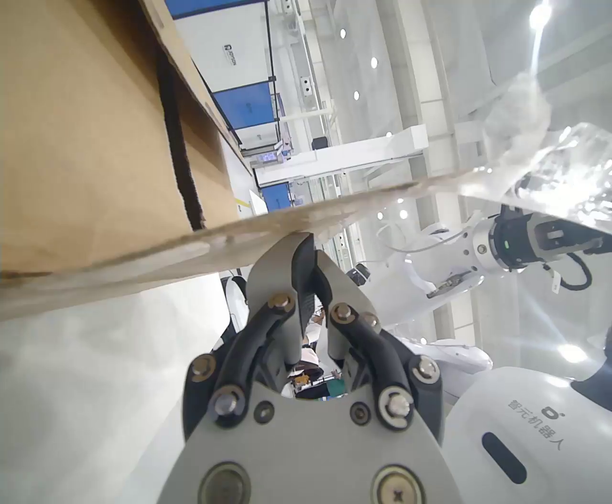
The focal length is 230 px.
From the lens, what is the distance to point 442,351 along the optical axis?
0.497 meters

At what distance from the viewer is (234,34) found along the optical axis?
2.475 metres

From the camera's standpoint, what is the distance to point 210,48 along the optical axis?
2.584 m

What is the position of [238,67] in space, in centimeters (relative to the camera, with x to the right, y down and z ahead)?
(-103.1, -253.9, 303.1)

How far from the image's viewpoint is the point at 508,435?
0.263m

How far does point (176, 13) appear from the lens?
2.020 metres

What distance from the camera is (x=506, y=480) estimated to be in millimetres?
236

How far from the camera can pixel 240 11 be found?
2.194 metres

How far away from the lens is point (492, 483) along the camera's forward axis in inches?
9.74

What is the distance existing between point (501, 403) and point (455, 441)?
8.9 centimetres

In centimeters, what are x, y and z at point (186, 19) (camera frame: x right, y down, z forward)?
(-128.3, -235.5, 212.1)

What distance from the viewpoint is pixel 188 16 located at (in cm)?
209.4

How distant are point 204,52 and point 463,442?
3.859m

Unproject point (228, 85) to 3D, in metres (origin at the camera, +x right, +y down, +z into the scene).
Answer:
(-1.276, -2.523, 3.350)
